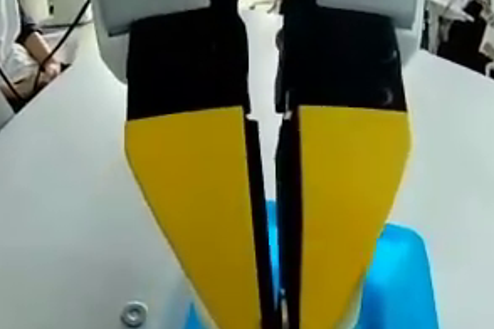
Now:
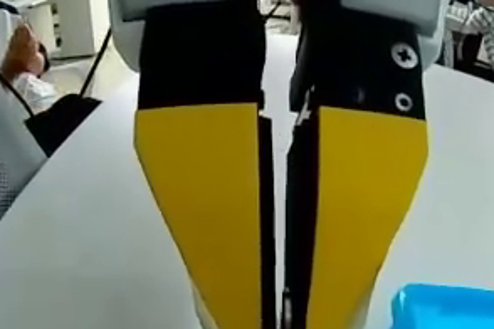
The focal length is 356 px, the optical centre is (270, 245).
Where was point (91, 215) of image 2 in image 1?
[43, 163]
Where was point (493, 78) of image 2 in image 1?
[480, 67]
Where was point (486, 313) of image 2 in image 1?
hidden
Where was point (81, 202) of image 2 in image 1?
[37, 153]
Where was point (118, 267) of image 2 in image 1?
[55, 199]
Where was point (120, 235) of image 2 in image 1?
[60, 177]
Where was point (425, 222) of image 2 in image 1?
hidden
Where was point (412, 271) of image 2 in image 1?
hidden
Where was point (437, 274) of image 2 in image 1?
hidden
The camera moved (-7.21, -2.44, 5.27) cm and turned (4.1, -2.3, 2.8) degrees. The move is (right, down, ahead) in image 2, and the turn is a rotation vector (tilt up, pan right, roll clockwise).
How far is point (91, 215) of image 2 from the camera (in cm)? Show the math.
In image 1: (43, 163)
Lens distortion: too large to triangulate
Depth ~ 23.4 cm
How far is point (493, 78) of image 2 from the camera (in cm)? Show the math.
In image 1: (480, 67)
Lens distortion: too large to triangulate
Depth ~ 164.0 cm
